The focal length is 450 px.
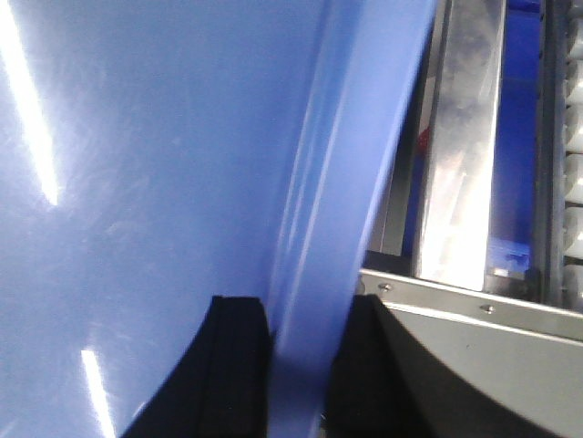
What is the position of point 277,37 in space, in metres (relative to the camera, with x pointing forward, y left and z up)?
(0.167, 0.005, 0.061)

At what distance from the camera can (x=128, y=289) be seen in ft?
0.583

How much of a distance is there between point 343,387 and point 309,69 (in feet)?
0.390

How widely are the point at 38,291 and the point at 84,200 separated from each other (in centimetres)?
4.2

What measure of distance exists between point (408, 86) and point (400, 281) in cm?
17.2

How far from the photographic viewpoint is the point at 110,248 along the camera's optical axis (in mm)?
177

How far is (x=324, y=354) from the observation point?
0.299 feet

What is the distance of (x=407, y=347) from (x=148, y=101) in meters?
0.136

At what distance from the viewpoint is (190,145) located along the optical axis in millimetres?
177

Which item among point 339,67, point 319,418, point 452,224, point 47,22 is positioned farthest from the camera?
point 452,224

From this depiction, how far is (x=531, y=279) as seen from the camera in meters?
0.261

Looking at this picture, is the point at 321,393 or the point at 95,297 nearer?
the point at 321,393

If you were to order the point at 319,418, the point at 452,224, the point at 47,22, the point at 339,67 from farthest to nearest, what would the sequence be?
the point at 452,224
the point at 47,22
the point at 339,67
the point at 319,418

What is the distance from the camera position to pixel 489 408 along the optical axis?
67 millimetres

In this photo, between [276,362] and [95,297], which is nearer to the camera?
[276,362]

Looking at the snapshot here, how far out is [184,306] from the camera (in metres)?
0.179

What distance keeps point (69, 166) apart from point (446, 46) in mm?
218

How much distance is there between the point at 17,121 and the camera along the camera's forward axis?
0.172m

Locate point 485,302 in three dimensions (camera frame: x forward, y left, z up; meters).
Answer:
(0.244, -0.105, -0.053)

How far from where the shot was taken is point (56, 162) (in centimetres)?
17.3

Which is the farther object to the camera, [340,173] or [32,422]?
[32,422]

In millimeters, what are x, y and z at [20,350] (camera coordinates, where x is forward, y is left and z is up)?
(183, 109, -59)

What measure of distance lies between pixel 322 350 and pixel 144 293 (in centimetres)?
10.8
